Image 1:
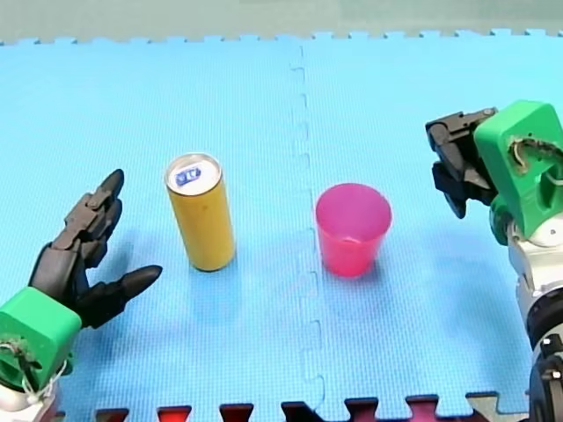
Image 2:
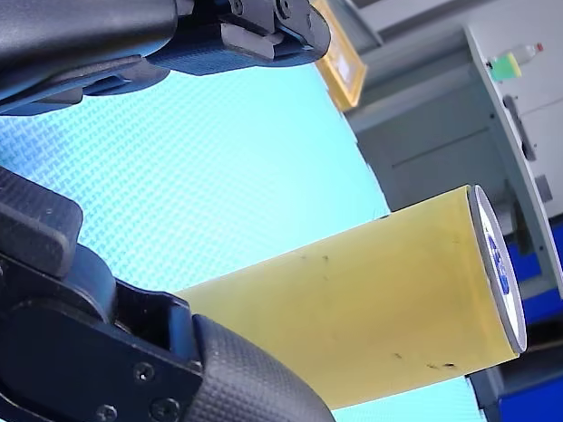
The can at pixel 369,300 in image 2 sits 6.4 inches from the camera.
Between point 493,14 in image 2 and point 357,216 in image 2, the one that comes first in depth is point 357,216 in image 2.
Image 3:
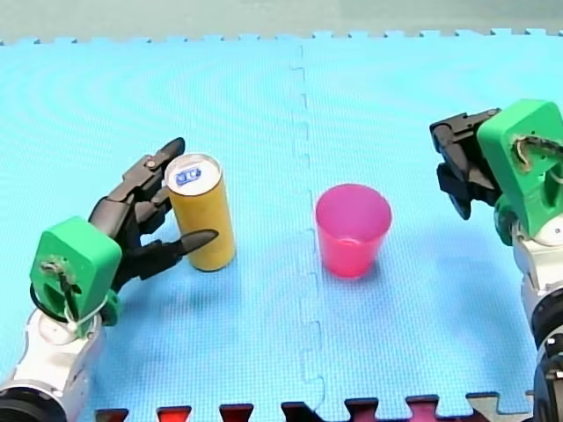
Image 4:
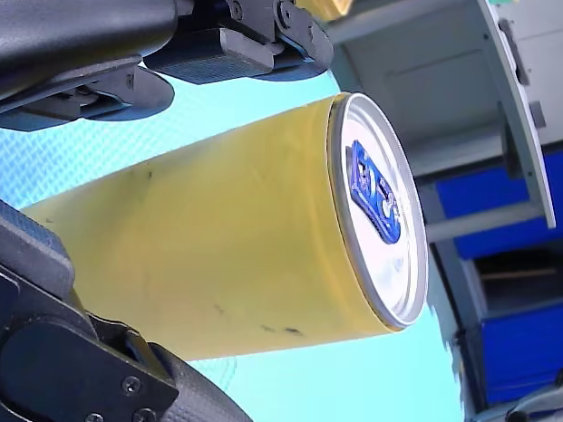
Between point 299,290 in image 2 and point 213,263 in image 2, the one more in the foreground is point 299,290 in image 2.
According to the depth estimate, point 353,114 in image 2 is 66.6 inches from the camera.
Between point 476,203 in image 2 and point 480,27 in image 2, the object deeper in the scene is point 480,27 in image 2.
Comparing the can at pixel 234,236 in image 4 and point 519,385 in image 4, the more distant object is point 519,385 in image 4.
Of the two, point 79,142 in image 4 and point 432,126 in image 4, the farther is point 432,126 in image 4.
